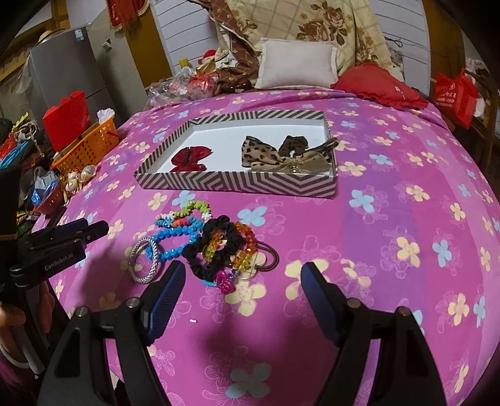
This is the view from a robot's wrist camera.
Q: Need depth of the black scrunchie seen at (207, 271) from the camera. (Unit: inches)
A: 6.9 inches
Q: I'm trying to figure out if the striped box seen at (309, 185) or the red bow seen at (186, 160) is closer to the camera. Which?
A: The striped box
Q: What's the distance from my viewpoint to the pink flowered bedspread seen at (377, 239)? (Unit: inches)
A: 6.6 inches
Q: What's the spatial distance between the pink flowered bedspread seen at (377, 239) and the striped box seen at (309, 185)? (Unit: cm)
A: 10.0 centimeters
